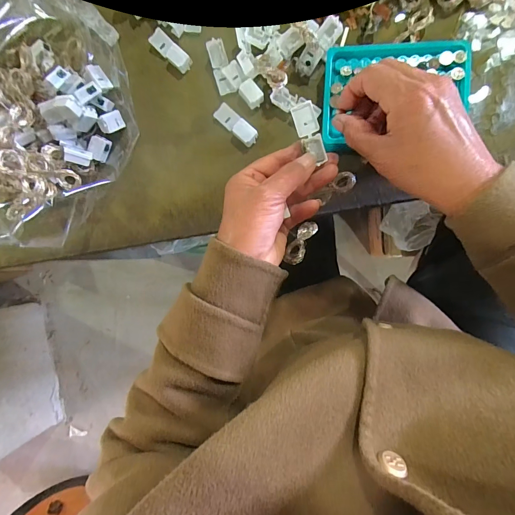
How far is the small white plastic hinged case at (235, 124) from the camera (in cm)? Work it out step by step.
Opposite edges: (217, 109), (255, 142)
Real size ≈ 5.5 cm
Size in pixels = √((255 - 217)² + (142 - 109)²) = 50 px
Focal length ≈ 320 px
Depth = focal length · real size / size in pixels = 320 · 5.5 / 50 = 35.2 cm
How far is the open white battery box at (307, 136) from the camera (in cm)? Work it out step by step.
Opposite edges: (299, 103), (319, 166)
Real size ≈ 5.9 cm
Size in pixels = √((319 - 299)² + (166 - 103)²) = 66 px
Depth = focal length · real size / size in pixels = 320 · 5.9 / 66 = 28.6 cm
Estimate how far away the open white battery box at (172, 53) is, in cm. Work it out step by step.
Opposite edges: (152, 34), (189, 69)
Real size ≈ 5.7 cm
Size in pixels = √((189 - 152)² + (69 - 34)²) = 51 px
Depth = focal length · real size / size in pixels = 320 · 5.7 / 51 = 35.8 cm
